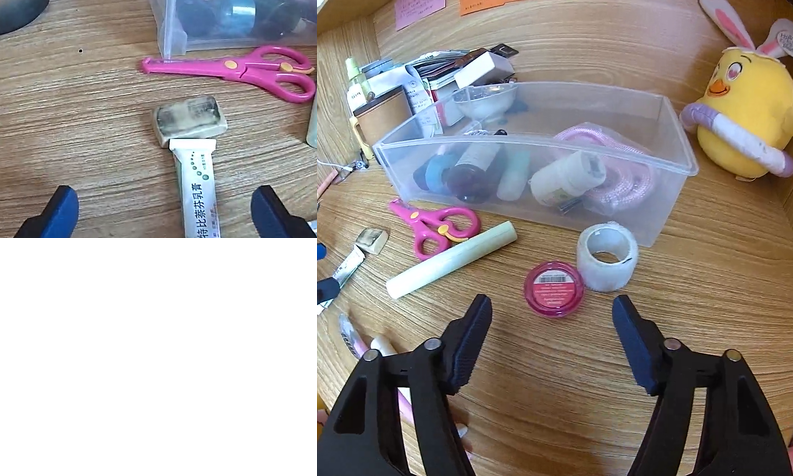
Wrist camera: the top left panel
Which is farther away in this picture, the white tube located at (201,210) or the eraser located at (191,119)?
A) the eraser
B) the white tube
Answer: A
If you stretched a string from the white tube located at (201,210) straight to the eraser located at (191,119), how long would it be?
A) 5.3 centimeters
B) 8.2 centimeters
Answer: A
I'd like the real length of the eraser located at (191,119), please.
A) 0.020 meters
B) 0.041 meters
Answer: B
